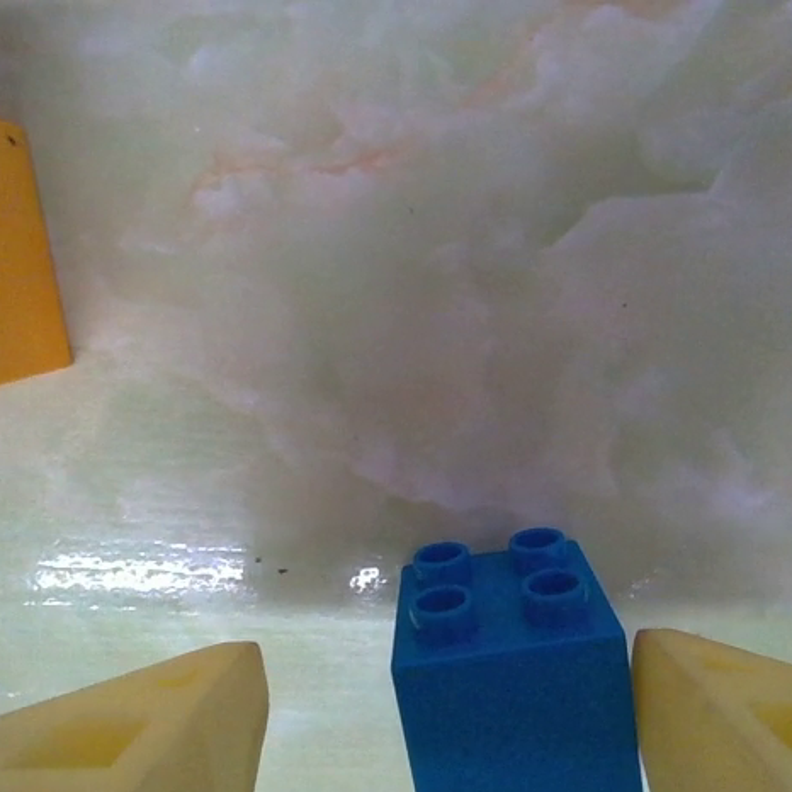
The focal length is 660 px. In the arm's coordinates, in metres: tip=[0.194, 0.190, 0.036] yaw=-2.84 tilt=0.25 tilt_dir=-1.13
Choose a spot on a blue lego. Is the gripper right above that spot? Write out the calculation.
Blue lego: at (515, 716)
Where the gripper would land: (447, 668)
Error right in the image ≈ 0.010 m
Error up in the image ≈ -0.003 m
Image right, in the arm's axes = (cos(yaw), sin(yaw)) = (cos(-2.84), sin(-2.84)) = (-0.955, -0.297)
Image up, in the arm's axes = (-sin(yaw), cos(yaw)) = (0.297, -0.955)
Move = error right * image right + error up * image up = 0.010 * (-0.955, -0.297) + (-0.003) * (0.297, -0.955) = (-0.010, 0.000) m
Goal = tip + move = (0.194, 0.190) + (-0.010, 0.000) = (0.184, 0.190) m
Distance to move = sqrt((-0.010)^2 + 0.000^2) = 0.010 m
Lined up (within 0.02 m)? 0.010 < 0.02, so yes
